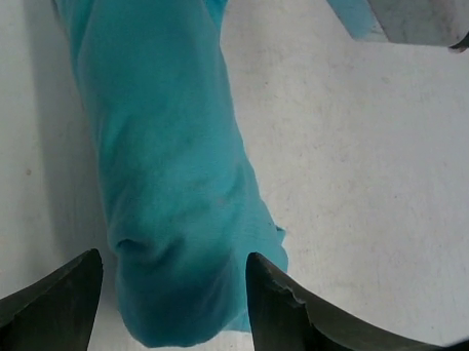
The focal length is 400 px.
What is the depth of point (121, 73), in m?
0.16
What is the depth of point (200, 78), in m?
0.16
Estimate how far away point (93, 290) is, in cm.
13.8
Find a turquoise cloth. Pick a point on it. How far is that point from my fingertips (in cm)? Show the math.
Where the fingertips would meet: pixel (172, 262), depth ≈ 14.9 cm
Turquoise cloth: pixel (187, 213), depth ≈ 15.6 cm
Forward = object depth - fingertip depth = 15.6 - 14.9 = 0.7 cm
Right of the fingertips ≈ 0.6 cm
Down from the fingertips ≈ -1.8 cm
Straight-line distance = √(forward² + right² + down²) = √(0.7² + 0.6² + (-1.8)²) = 2.0 cm
